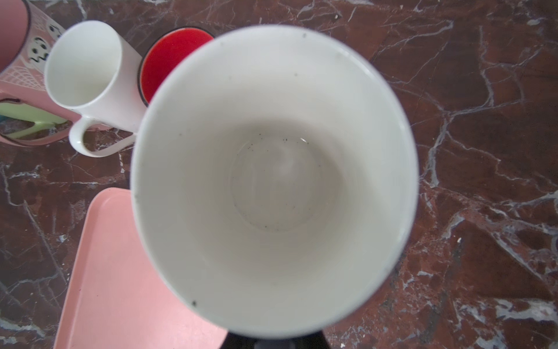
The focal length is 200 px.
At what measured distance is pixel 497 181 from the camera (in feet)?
0.684

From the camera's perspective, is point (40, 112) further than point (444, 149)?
Yes

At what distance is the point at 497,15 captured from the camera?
0.764 feet

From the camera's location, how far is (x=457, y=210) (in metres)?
0.210

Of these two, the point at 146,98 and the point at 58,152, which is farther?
the point at 58,152

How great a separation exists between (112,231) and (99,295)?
7.6cm

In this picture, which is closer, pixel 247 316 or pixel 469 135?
pixel 247 316

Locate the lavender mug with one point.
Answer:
(272, 169)

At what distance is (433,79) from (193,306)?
31.2 cm

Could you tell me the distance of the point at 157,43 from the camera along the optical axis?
0.192 m

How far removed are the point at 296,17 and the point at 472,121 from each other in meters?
0.246

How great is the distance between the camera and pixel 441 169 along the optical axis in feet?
0.715

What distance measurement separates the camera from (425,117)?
0.228 m

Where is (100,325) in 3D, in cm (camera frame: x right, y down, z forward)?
(-21.5, 17.6, 24.6)

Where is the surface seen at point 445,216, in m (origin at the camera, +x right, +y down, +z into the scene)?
(0.187, 0.041, 0.211)

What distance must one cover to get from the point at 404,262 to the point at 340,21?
28.8 centimetres

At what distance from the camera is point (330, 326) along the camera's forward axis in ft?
0.694

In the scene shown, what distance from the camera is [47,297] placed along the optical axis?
26.6cm
